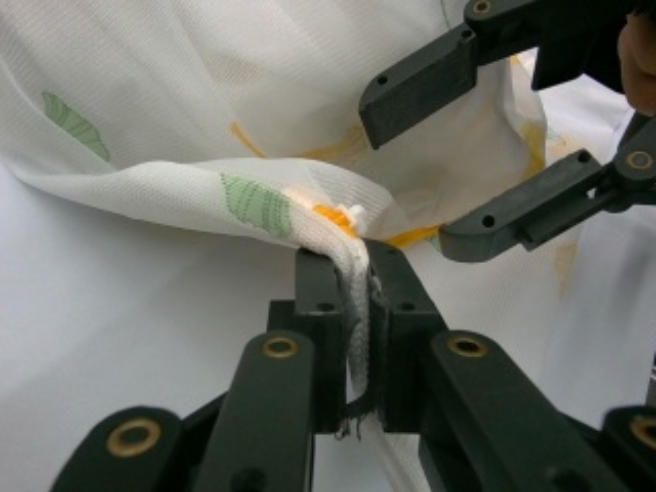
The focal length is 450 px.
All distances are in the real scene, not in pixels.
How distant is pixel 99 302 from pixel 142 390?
0.117 feet

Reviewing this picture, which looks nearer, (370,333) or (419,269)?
(370,333)

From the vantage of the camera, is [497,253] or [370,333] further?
[497,253]

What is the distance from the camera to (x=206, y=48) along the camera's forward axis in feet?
0.409

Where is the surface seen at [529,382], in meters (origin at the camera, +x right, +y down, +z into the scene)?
(0.028, 0.019, 0.062)

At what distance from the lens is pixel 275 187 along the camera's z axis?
97 mm

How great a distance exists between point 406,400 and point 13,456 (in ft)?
0.373

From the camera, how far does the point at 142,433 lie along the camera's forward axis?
0.184ft

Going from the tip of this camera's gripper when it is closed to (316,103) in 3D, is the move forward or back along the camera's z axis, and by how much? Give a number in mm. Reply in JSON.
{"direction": "forward", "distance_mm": 26}

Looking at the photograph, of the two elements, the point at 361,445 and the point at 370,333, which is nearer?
the point at 370,333

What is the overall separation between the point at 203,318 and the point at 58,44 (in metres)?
0.100

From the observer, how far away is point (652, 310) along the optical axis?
0.829 feet

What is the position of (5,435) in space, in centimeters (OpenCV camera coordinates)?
(-9.1, 5.4, 12.1)

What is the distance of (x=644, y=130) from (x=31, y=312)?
7.53 inches

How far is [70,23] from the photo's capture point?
0.414ft

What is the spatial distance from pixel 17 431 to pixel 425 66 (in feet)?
0.534

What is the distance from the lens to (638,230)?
0.298m

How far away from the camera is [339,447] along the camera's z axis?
151mm

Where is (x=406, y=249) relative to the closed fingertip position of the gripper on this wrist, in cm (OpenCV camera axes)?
(3.2, -0.6, 9.9)

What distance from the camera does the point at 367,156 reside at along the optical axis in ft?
0.554

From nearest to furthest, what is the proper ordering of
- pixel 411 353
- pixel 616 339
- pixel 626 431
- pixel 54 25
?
pixel 626 431 < pixel 411 353 < pixel 54 25 < pixel 616 339

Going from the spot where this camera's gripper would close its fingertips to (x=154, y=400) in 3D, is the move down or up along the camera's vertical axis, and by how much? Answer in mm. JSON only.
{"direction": "down", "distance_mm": 42}

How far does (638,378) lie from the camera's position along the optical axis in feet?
0.716

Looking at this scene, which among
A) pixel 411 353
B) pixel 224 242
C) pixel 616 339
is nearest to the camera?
pixel 411 353

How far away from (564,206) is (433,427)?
86mm

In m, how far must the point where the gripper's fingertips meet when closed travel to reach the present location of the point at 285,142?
0.056

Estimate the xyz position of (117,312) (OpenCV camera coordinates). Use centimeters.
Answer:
(-7.4, 2.3, 15.2)
